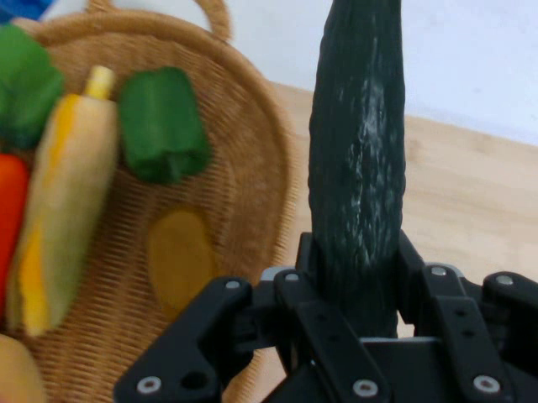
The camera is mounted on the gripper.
To put the orange carrot dead centre, is aiming the camera a bit more to the right the correct fix?
Answer:
No
Would moving the orange carrot leftward in the camera view bring it horizontally closer to the green pepper at pixel column 165, row 142?
Answer:
No
Suppose the image is cut in two down the middle and only the left piece is saved. Is the green pepper at pixel column 165, row 142 in the saved piece?
Answer:
Yes
